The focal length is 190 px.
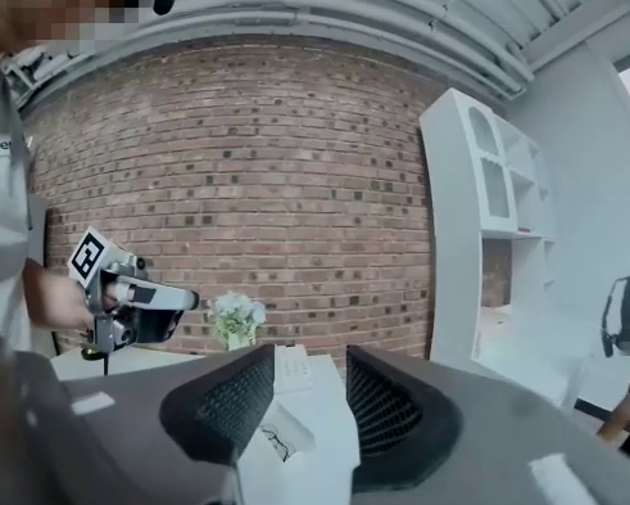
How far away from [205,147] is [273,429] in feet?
3.473

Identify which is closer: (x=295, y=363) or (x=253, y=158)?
(x=295, y=363)

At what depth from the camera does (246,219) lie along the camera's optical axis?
774mm

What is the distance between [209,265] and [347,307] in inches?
24.39

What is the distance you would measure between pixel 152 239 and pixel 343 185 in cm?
88.8

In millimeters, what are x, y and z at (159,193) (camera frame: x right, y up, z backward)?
(-690, 263, -706)

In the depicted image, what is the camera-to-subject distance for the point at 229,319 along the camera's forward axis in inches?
20.74

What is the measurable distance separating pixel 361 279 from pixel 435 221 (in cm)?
46.0

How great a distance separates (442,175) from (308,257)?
722 mm

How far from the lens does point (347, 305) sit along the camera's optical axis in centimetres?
84.3

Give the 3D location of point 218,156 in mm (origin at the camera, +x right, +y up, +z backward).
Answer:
(-424, 425, -752)

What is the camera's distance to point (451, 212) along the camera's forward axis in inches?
29.31

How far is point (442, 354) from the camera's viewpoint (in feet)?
2.538

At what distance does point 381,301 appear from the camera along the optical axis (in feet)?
2.858

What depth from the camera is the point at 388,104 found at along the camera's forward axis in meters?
0.900

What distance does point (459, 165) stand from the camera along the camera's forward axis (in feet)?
2.178

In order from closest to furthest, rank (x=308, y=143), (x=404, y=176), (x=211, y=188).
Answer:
1. (x=211, y=188)
2. (x=308, y=143)
3. (x=404, y=176)

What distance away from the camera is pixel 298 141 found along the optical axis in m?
0.812

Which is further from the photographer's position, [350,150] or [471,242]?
[350,150]

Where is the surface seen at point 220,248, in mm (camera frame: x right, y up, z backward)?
(-393, 16, -756)

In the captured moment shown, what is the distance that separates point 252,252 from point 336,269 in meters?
0.366

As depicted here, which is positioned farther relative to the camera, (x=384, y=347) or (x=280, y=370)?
(x=384, y=347)

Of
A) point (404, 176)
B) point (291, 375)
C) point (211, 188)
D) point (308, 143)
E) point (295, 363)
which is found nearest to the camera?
point (291, 375)
